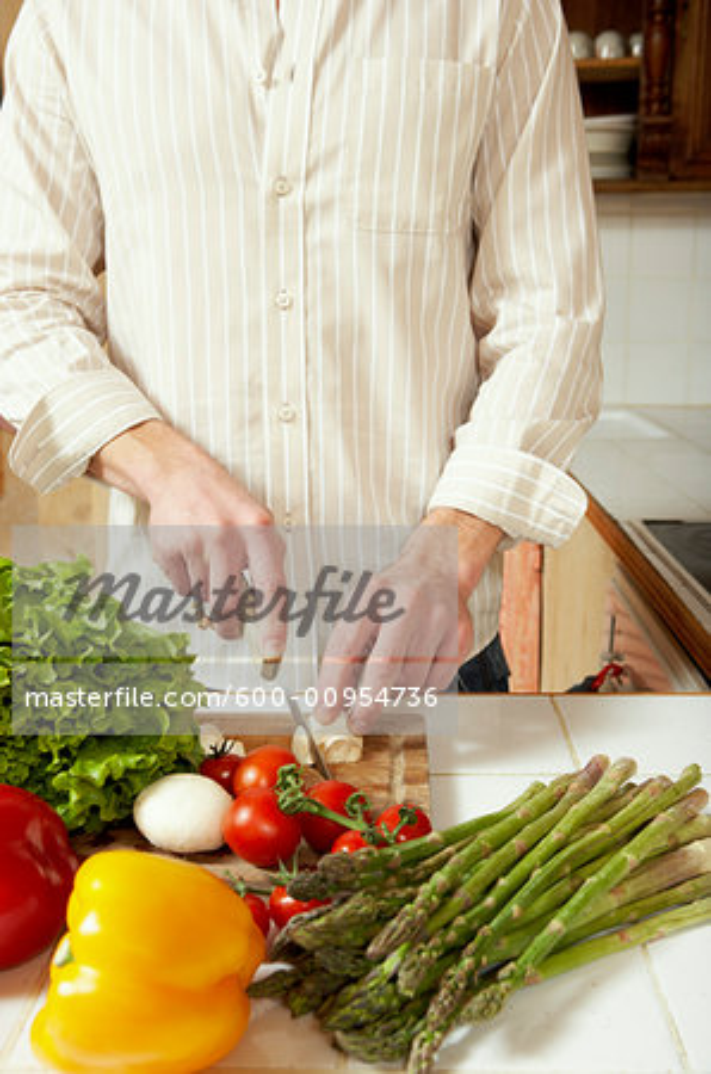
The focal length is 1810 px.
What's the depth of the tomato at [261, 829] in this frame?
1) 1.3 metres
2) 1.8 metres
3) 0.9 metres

1) 1.3 metres

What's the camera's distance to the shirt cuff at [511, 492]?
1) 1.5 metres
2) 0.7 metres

1) 1.5 metres

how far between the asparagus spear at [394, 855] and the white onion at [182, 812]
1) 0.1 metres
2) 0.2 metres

2) 0.2 metres

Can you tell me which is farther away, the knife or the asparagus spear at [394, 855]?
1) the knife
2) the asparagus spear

1) the knife

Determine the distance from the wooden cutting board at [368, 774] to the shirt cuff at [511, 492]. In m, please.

0.3 metres

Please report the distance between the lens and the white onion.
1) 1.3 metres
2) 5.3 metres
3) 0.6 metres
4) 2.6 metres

1) 1.3 metres

